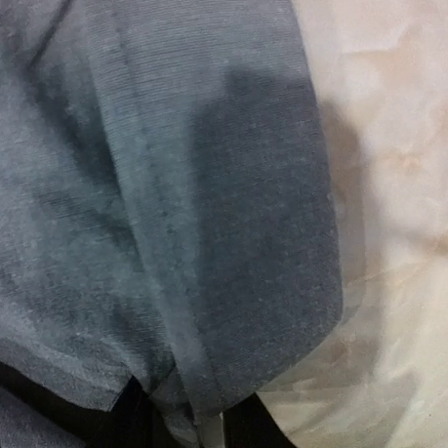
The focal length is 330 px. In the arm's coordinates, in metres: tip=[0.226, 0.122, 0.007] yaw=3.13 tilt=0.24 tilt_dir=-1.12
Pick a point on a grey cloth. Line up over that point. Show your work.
Grey cloth: pixel (100, 201)
Where the gripper would land: (187, 384)
Gap right in the image ≈ -0.018 m
Gap up in the image ≈ 0.059 m
Image right, in the arm's axes = (cos(yaw), sin(yaw)) = (cos(3.13), sin(3.13)) = (-1.000, 0.012)
Image up, in the arm's axes = (-sin(yaw), cos(yaw)) = (-0.012, -1.000)
Move = gap right * image right + gap up * image up = -0.018 * (-1.000, 0.012) + 0.059 * (-0.012, -1.000) = (0.017, -0.059) m
Goal = tip + move = (0.226, 0.122) + (0.017, -0.059) = (0.243, 0.063) m
Distance to move = sqrt(0.017^2 + (-0.059)^2) = 0.061 m
Lined up before moving (within 0.02 m)? 0.061 >= 0.02, so no
